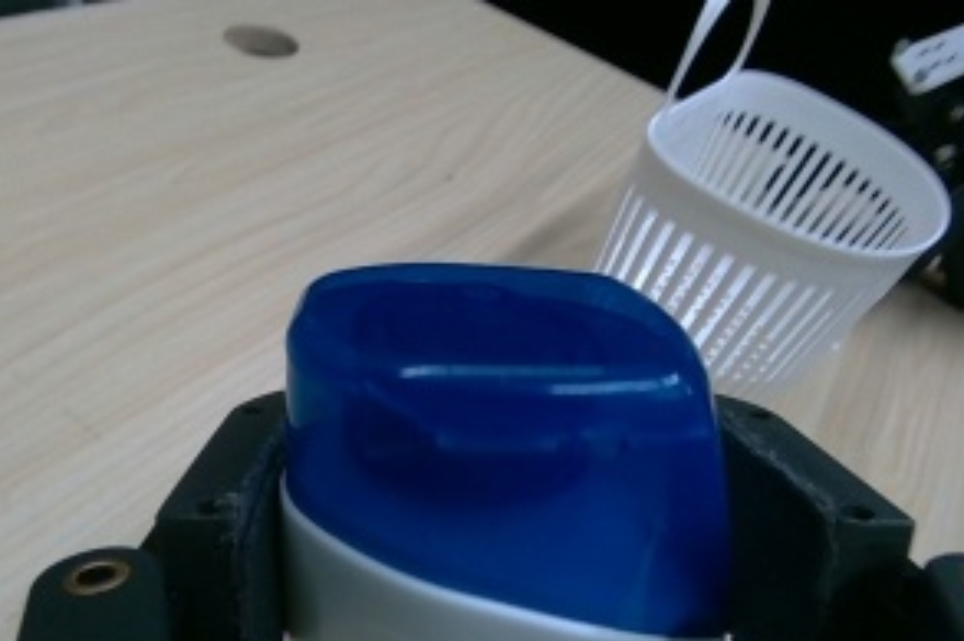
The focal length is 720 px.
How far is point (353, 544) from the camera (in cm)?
7.5
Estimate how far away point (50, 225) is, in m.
0.31
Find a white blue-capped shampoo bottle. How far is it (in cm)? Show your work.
Position in the image: (508, 521)
Opposite edges: (287, 525), (725, 525)
Size in pixels = 725 − 287 = 438 px
Actual size ≈ 4.8 cm
Distance = focal length × actual size ÷ size in pixels = 720 × 4.8 ÷ 438 = 7.9 cm
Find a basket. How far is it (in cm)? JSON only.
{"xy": [804, 162], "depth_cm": 35.4}
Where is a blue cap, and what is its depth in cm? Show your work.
Position in the image: (505, 435)
Opposite edges: (291, 429), (717, 459)
Size in pixels = √((717 − 291)² + (459 − 429)²) = 427 px
Actual size ≈ 4.6 cm
Distance = focal length × actual size ÷ size in pixels = 720 × 4.6 ÷ 427 = 7.8 cm
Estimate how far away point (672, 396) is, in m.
0.07
